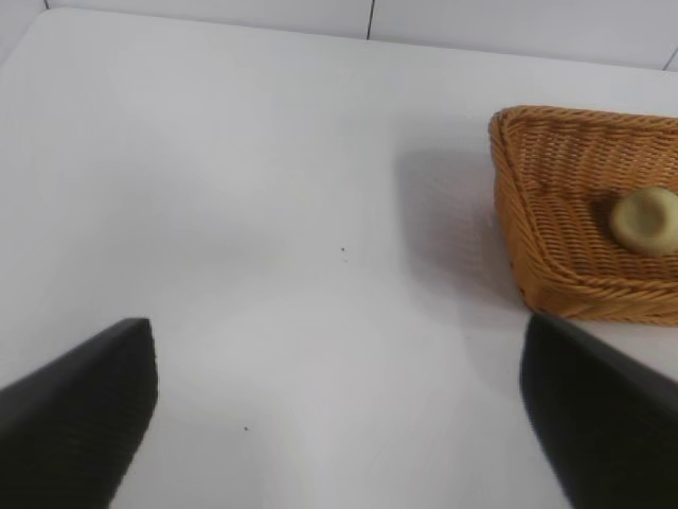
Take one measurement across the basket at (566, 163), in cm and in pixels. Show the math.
Physical size: about 17.8 cm
Edges: (584, 110), (584, 318)
Size in the image = 318 - 110 = 208 px
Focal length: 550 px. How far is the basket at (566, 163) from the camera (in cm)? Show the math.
Distance = focal length * physical size / size in the image = 550 * 17.8 / 208 = 47.1 cm
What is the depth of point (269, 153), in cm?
52.5
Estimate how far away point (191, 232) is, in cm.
45.7
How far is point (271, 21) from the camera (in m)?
0.65
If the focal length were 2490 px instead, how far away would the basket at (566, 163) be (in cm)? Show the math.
Distance = focal length * physical size / size in the image = 2490 * 17.8 / 208 = 213.1 cm
